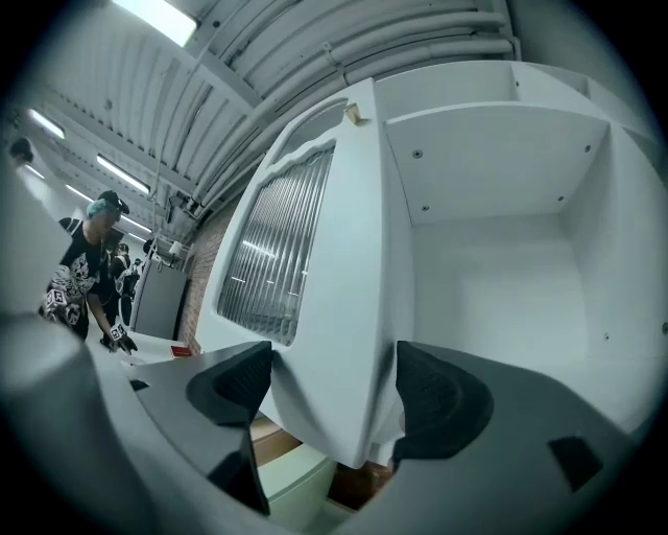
Determine whether the surface at [329, 193] or the surface at [232, 169] is closer to the camera. Use a full sentence. -> Of the surface at [329, 193] and the surface at [232, 169], nearest the camera position is the surface at [329, 193].
Determine whether the surface at [272, 325] or the surface at [203, 327] is closer to the camera. Use a full sentence. -> Of the surface at [272, 325] and the surface at [203, 327], nearest the camera position is the surface at [272, 325].
Determine whether the surface at [340, 319] or the surface at [242, 213] is closer to the camera. Use a full sentence. -> Of the surface at [340, 319] and the surface at [242, 213], nearest the camera position is the surface at [340, 319].
Depth estimate for the surface at [363, 335], please. Report lengths in millimetres. Use a full sentence. -> From the lens, the surface at [363, 335] is about 80 millimeters away.
distance the surface at [232, 169] and the surface at [363, 335]
Report lengths in millimetres. Use a full sentence. -> The straight-line distance between the surface at [232, 169] and the surface at [363, 335] is 1829 millimeters.
